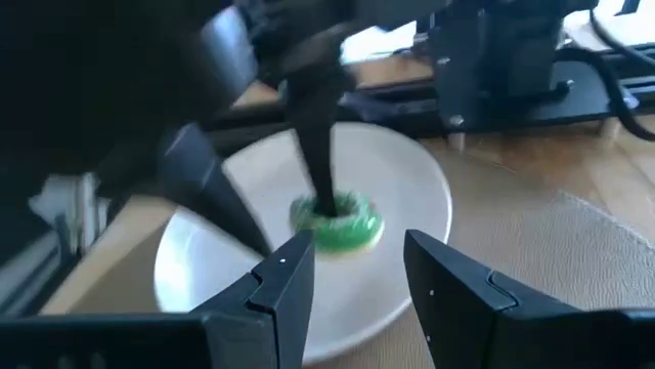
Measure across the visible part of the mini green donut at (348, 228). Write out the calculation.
Real size ≈ 4.4 cm
Edge pixels: (294, 230), (382, 218)
Size in pixels = √((382 - 294)² + (230 - 218)²) = 89 px
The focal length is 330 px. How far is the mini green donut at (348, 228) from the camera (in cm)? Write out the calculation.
Distance = focal length × real size / size in pixels = 330 × 4.4 / 89 = 16.3 cm
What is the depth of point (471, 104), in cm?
26.5
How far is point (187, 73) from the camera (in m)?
0.065
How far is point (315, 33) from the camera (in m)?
0.119
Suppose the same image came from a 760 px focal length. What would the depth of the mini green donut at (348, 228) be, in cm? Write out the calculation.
Distance = focal length × real size / size in pixels = 760 × 4.4 / 89 = 37.6 cm
